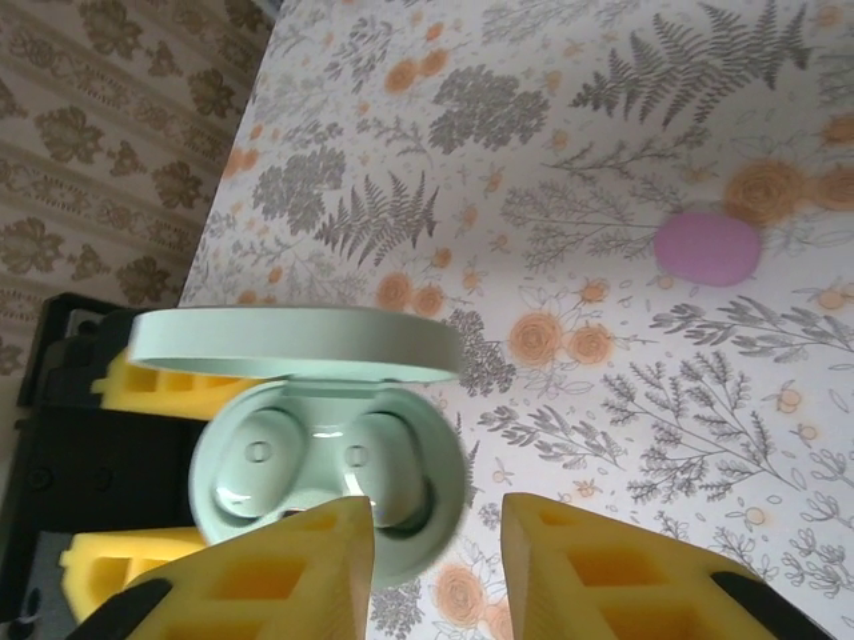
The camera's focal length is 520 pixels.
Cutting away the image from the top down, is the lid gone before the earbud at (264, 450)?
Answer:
Yes
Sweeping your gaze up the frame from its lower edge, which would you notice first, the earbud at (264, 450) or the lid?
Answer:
The earbud
